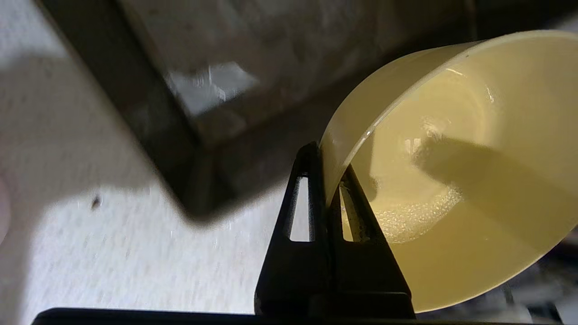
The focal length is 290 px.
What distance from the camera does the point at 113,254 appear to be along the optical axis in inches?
8.18

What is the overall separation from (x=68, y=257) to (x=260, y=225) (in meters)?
0.135

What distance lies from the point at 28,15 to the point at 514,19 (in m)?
0.404

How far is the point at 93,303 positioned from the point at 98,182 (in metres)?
0.091

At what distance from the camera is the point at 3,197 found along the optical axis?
0.178 metres

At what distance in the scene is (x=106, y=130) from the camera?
0.191 m

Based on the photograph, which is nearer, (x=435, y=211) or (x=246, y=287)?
(x=435, y=211)

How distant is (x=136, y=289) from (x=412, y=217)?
0.202 metres

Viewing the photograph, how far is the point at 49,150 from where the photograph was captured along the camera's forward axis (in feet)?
0.601

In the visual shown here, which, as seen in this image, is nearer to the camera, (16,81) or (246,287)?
(16,81)

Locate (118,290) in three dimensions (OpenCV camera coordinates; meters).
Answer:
(-0.126, 0.091, 0.214)

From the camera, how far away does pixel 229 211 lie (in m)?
0.229

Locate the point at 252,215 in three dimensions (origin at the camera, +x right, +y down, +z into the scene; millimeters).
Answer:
(-30, 40, 236)

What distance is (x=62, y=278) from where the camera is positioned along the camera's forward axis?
0.201 metres

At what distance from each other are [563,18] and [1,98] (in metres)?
0.475

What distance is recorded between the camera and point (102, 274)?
208mm

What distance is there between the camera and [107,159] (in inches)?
7.65

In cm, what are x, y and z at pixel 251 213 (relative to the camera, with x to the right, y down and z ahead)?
(-3.1, 3.7, 23.5)

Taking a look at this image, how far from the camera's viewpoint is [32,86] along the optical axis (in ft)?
0.572

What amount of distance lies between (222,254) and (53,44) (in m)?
0.177

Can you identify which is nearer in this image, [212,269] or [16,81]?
[16,81]
